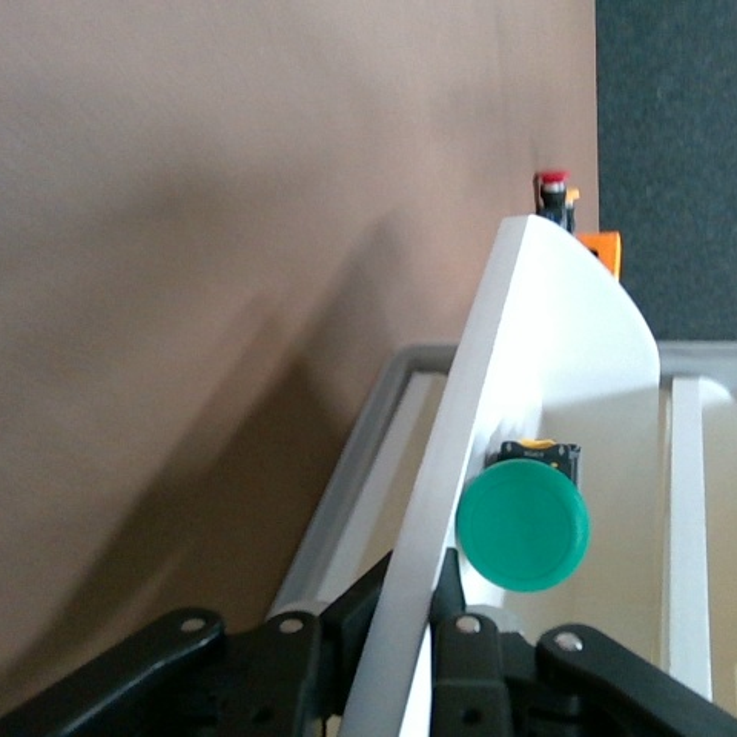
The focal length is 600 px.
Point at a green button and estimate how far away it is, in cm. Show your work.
Location: (521, 518)
Opposite edges: (522, 459), (522, 590)
Apparent span = 590 − 459 = 131 px
Real span ≈ 3.6 cm
Depth = focal length × real span / apparent span = 600 × 3.6 / 131 = 16.5 cm
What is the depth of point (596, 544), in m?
0.289
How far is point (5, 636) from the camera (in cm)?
13.6
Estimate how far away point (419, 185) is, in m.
0.363
